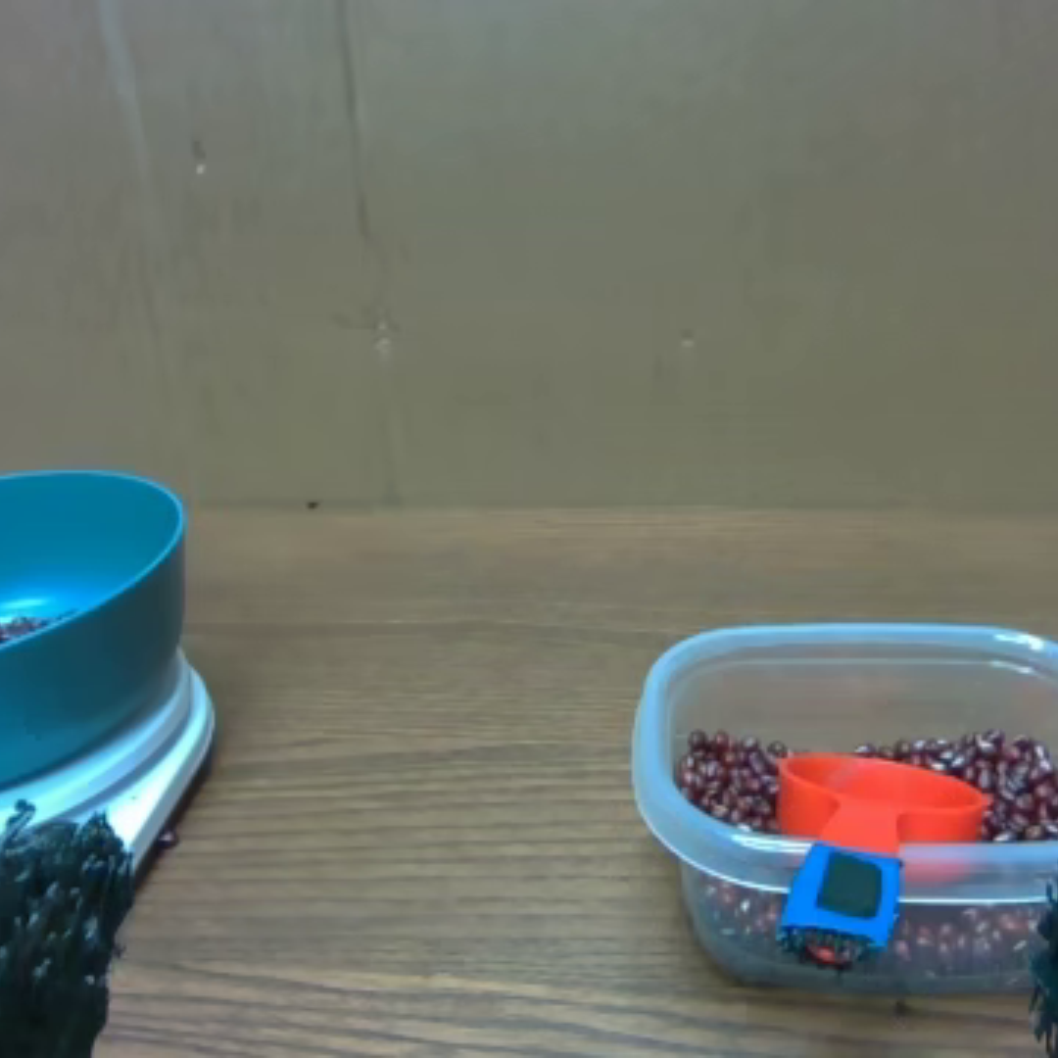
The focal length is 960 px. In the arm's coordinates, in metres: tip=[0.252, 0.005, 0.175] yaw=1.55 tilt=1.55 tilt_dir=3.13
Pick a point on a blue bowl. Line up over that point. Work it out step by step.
Blue bowl: at (39, 545)
Where the gripper would land: below the image
Error right in the image ~ -0.257 m
Error up in the image ~ 0.310 m
Image right, in the arm's axes = (cos(yaw), sin(yaw)) = (cos(1.55), sin(1.55)) = (0.021, 1.000)
Image up, in the arm's axes = (-sin(yaw), cos(yaw)) = (-1.000, 0.021)
Move = error right * image right + error up * image up = -0.257 * (0.021, 1.000) + 0.310 * (-1.000, 0.021) = (-0.315, -0.250) m
Goal = tip + move = (0.252, 0.005) + (-0.315, -0.250) = (-0.063, -0.245) m
Distance to move = sqrt((-0.315)**2 + (-0.250)**2) = 0.402 m
Lined up before the move (within 0.02 m)? 0.402 >= 0.02, so no
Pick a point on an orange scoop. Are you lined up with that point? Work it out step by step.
Orange scoop: at (883, 821)
Where the gripper would land: below the image
Error right in the image ~ 0.074 m
Error up in the image ~ 0.129 m
Image right, in the arm's axes = (cos(yaw), sin(yaw)) = (cos(1.55), sin(1.55)) = (0.021, 1.000)
Image up, in the arm's axes = (-sin(yaw), cos(yaw)) = (-1.000, 0.021)
Move = error right * image right + error up * image up = 0.074 * (0.021, 1.000) + 0.129 * (-1.000, 0.021) = (-0.127, 0.077) m
Goal = tip + move = (0.252, 0.005) + (-0.127, 0.077) = (0.125, 0.082) m
Distance to move = sqrt((-0.127)**2 + 0.077**2) = 0.149 m
Lined up (within 0.02 m)? 0.149 >= 0.02, so no
